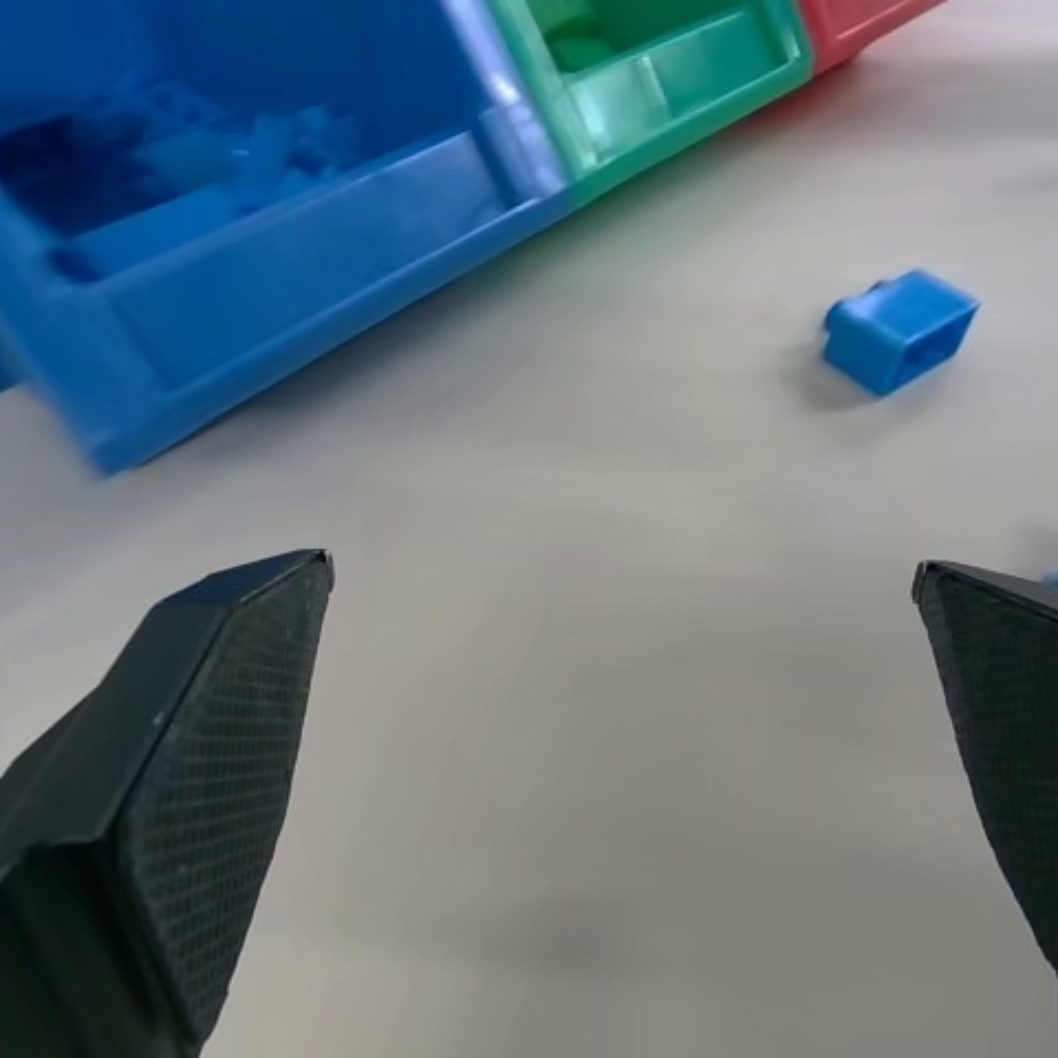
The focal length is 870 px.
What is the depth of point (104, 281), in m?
0.15
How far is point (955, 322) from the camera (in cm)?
20.6
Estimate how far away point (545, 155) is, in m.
0.20
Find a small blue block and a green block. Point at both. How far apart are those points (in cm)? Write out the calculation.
Small blue block: pixel (891, 331), depth ≈ 20.0 cm
Green block: pixel (633, 78), depth ≈ 22.0 cm
Offset in the image plane ≈ 9.1 cm
Depth offset = 22.0 - 20.0 = 2.0 cm
Straight-line distance = √(offset in the image plane² + depth offset²) = √(9.1² + 2.0²) = 9.3 cm
